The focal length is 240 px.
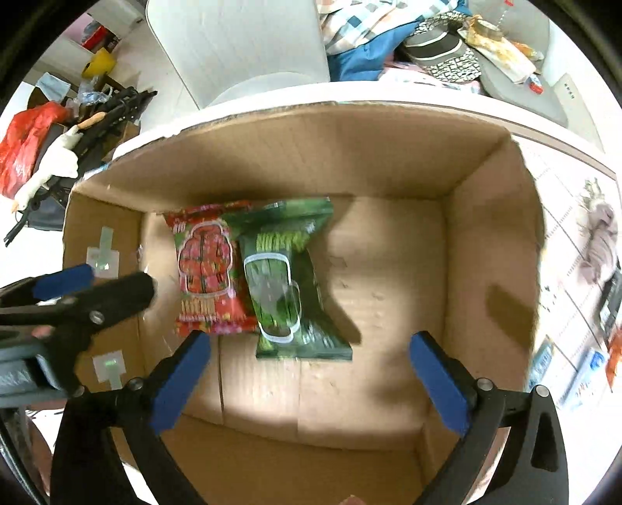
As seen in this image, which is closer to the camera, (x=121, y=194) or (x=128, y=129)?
(x=121, y=194)

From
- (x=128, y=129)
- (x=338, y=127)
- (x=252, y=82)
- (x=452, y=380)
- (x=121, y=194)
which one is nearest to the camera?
(x=452, y=380)

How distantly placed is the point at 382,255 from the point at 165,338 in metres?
0.227

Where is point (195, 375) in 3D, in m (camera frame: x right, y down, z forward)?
(-0.049, 0.048, 0.088)

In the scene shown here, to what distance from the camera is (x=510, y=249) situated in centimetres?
8.5

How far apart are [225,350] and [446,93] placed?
1.088 feet

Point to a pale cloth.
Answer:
[599, 241]

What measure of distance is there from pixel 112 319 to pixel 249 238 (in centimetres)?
9.7

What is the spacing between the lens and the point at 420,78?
50.0 centimetres

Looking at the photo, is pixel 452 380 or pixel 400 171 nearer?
pixel 452 380

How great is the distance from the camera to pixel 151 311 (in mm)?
217

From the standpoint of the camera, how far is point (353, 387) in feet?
0.586

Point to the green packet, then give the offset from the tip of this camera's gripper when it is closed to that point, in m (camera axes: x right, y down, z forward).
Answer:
[289, 287], offset (-0.012, -0.023, 0.010)

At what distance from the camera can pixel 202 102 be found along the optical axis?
1.708 ft

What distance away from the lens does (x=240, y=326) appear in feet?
0.574

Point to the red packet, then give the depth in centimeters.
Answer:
(207, 272), 17.4 centimeters

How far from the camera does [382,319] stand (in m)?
0.176

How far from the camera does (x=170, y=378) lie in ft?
0.228

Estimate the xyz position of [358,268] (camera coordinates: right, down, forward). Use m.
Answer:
(0.038, 0.003, 0.179)

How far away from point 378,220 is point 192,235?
14.6 cm
